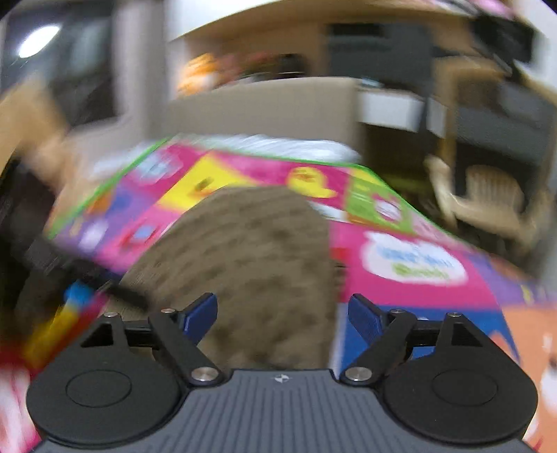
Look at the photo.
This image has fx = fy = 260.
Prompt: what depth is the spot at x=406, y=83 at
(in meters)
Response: 1.153

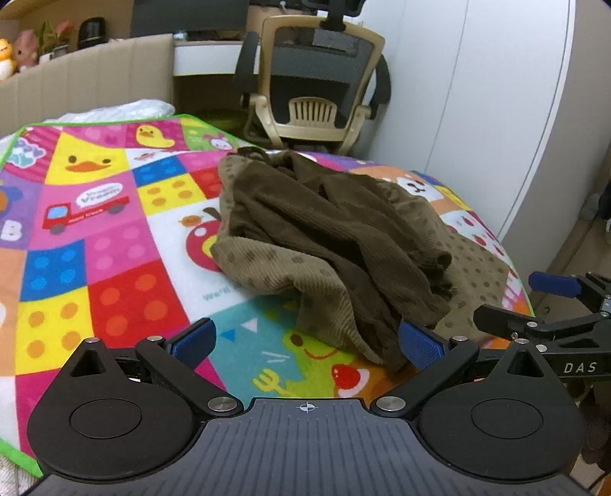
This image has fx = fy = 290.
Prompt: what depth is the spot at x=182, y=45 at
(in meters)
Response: 0.946

